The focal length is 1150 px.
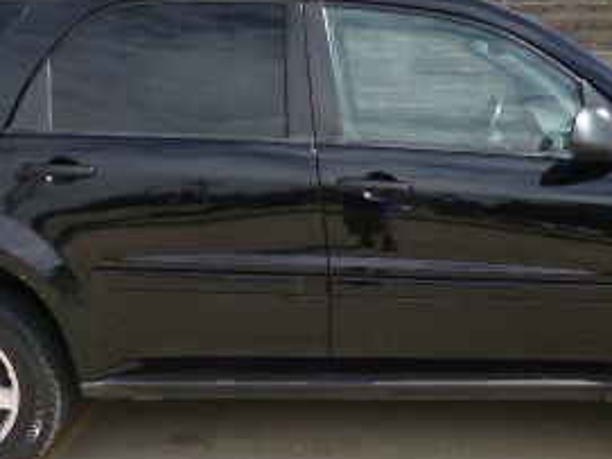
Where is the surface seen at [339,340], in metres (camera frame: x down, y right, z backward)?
(0.39, 0.12, -4.09)

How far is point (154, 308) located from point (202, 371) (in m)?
0.30

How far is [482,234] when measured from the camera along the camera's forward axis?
3.99 m

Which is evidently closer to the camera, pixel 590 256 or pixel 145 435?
pixel 590 256

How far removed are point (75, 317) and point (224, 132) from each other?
32.9 inches

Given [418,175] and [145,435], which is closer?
[418,175]

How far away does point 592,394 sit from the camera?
4.09 meters

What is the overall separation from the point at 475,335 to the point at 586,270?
448mm

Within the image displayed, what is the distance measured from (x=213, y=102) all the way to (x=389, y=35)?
671 mm

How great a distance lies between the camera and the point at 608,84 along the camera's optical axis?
4.06 m

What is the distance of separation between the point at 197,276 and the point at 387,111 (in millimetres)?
881

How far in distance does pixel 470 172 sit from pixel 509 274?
379 mm

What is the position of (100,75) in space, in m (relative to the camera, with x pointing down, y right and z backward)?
(-0.54, -0.72, -4.15)

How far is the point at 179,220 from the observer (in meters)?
4.03

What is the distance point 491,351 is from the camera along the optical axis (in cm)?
410

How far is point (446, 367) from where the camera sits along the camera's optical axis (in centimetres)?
416

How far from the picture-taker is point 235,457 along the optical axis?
174 inches

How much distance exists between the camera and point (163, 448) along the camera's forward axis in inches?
179

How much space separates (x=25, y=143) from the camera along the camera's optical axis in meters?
4.08

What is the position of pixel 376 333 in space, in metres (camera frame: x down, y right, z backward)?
(0.37, 0.25, -4.08)
